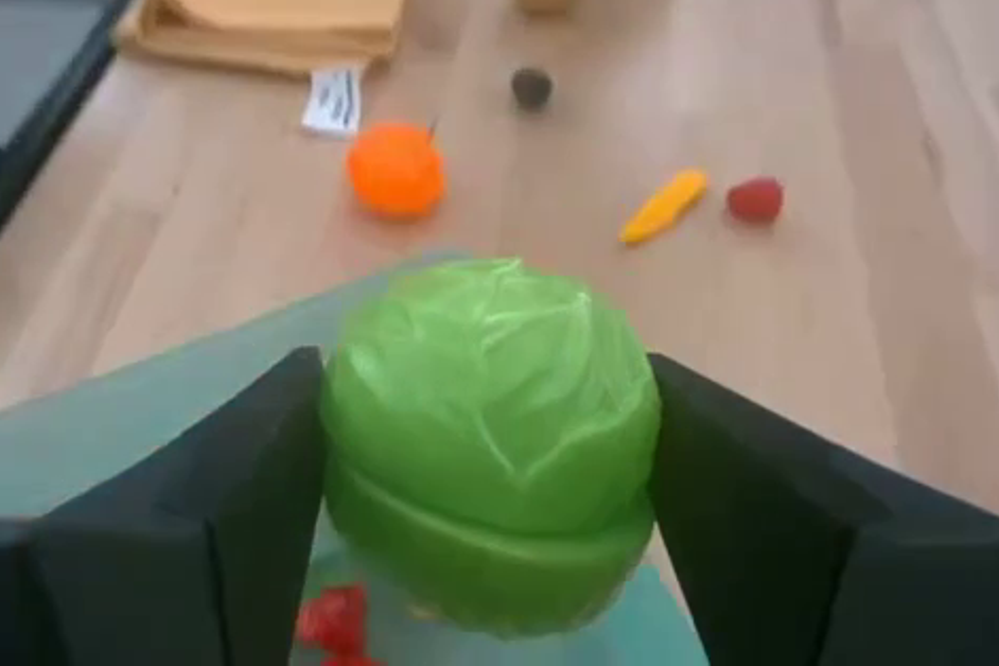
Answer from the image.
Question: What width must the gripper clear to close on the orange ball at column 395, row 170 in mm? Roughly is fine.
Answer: 50 mm.

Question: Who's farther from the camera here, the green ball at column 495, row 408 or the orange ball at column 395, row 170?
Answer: The orange ball.

